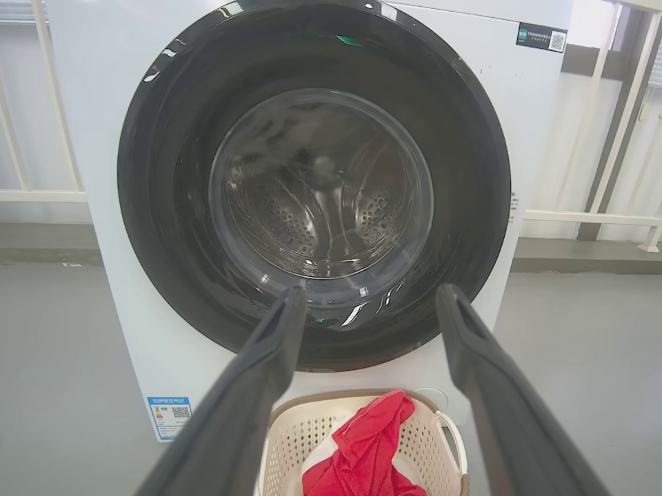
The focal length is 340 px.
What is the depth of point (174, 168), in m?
0.392
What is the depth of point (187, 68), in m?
0.346
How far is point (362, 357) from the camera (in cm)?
49.0
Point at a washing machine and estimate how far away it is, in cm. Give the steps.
Position in the image: (310, 133)
Endpoints: (93, 220), (520, 220)
Span in the image = 520 - 93 = 427 px
True span ≈ 57.6 cm
Depth = focal length × true span / span in the image = 340 × 57.6 / 427 = 45.9 cm
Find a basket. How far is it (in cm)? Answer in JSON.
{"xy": [423, 460], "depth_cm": 55.4}
